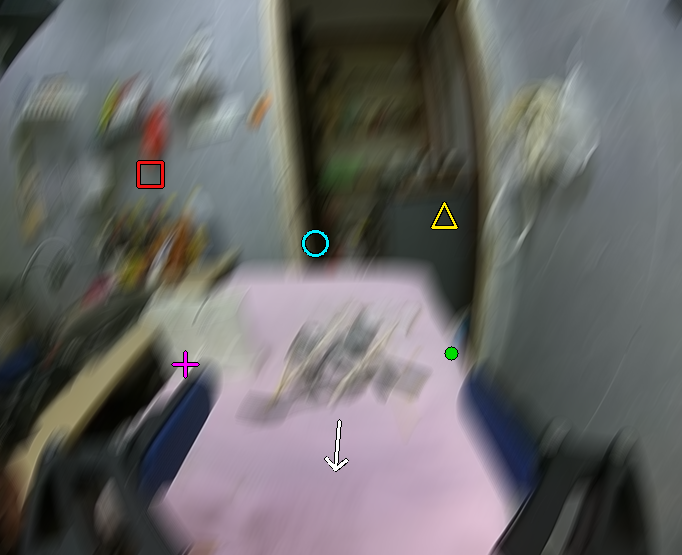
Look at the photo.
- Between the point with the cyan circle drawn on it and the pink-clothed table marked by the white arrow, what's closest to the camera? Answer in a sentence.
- That would be the pink-clothed table marked by the white arrow.
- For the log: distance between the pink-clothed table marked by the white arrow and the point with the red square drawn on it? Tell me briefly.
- Estimated: 1.151 metres.
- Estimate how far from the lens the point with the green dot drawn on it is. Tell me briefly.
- 0.442 metres or so.
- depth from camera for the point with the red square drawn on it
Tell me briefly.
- 0.916 metres from the camera.
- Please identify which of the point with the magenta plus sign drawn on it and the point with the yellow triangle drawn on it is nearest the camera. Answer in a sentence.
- Going with the point with the magenta plus sign drawn on it.
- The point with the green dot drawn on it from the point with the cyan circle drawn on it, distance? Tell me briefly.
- Approximately 1.425 metres.
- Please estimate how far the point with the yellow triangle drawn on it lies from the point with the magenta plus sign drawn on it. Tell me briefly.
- Straight line: 1.228 metres.
